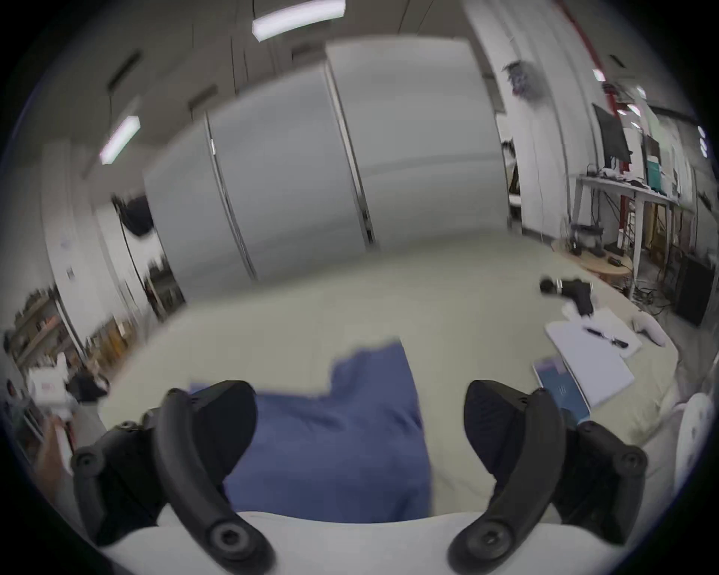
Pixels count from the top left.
The range from the camera to the point at (499, 200) is 139 cm.
Seen from the camera, the point at (274, 387) lies at a depth of 46 cm.
The point at (395, 136) sits 122 cm from the camera.
